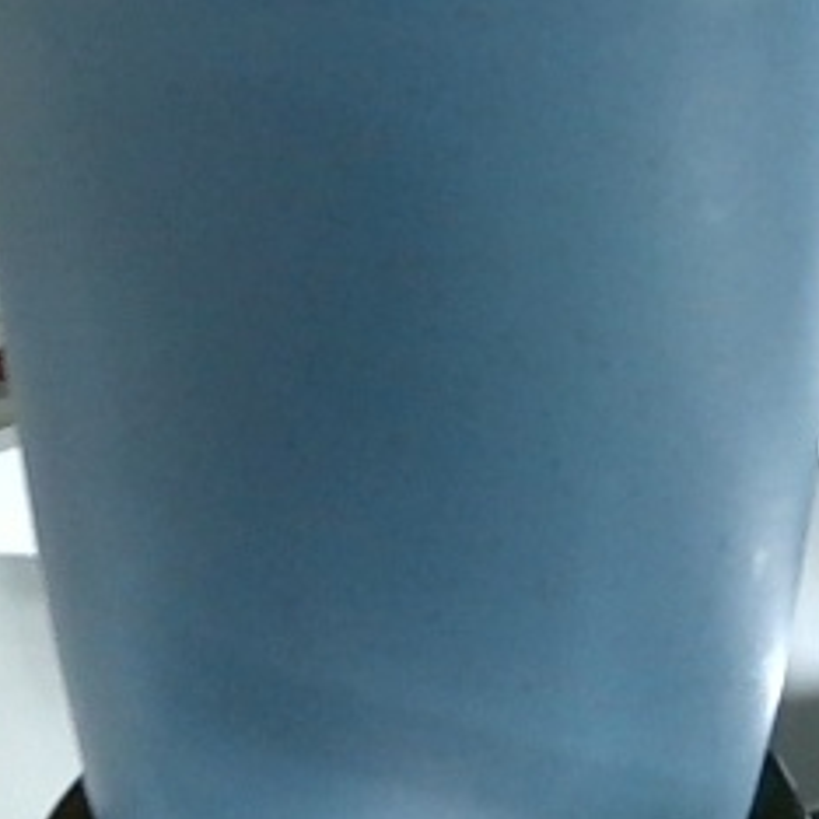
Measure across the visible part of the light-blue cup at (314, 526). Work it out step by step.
Real span ≈ 6.2 cm
Edge pixels: (40, 526), (803, 526)
Span in the image = 803 - 40 = 763 px
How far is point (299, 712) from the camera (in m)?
0.10
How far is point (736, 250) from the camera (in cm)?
9.6
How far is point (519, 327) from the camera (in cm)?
9.1
